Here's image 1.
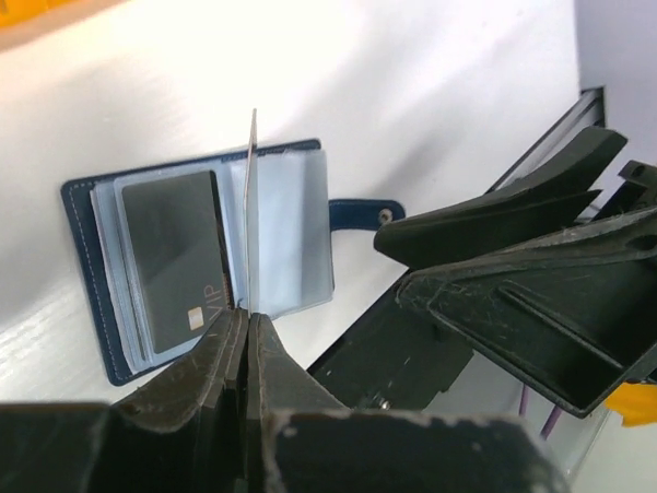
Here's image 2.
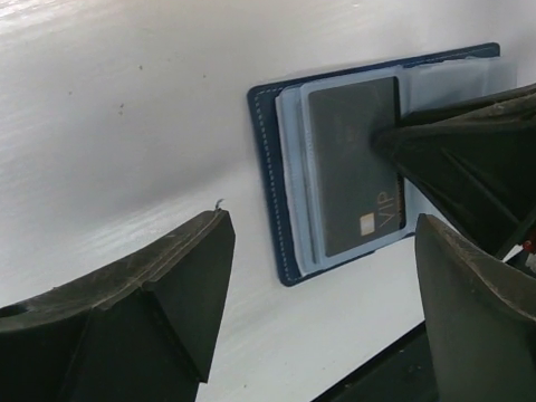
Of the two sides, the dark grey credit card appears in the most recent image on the right.
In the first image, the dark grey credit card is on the left.
